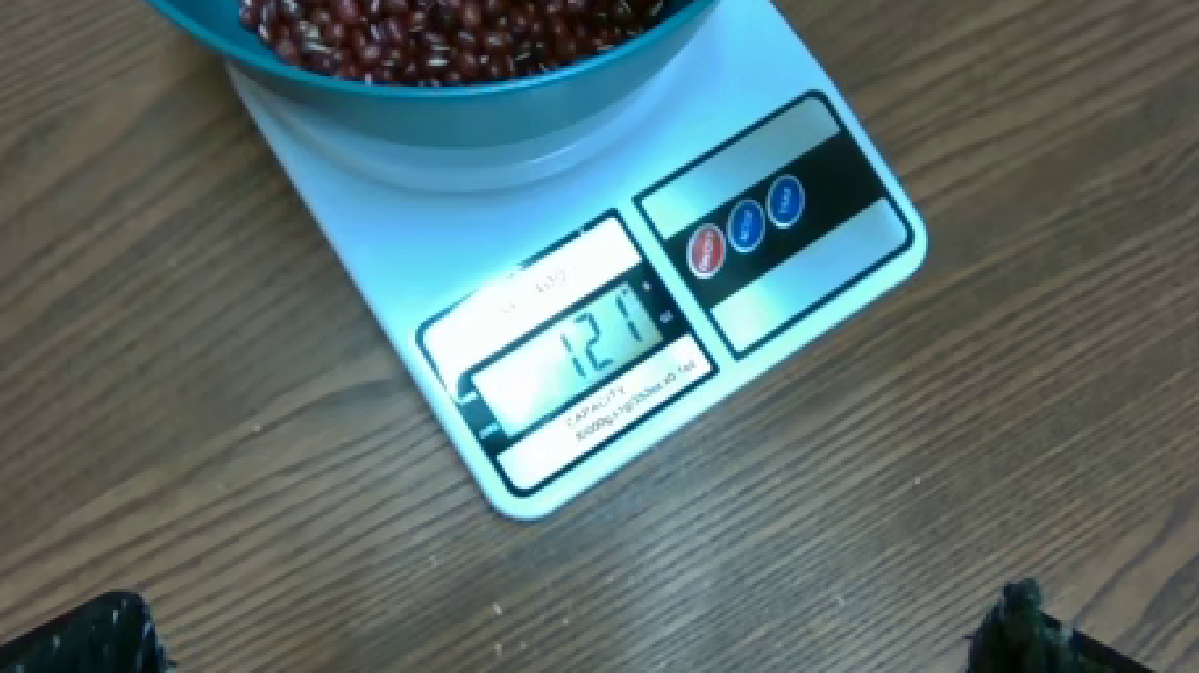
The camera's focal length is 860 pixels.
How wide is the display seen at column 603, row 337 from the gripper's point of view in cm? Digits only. 2.0
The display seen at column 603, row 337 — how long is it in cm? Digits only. 5.1
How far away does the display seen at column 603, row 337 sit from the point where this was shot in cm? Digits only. 24.0
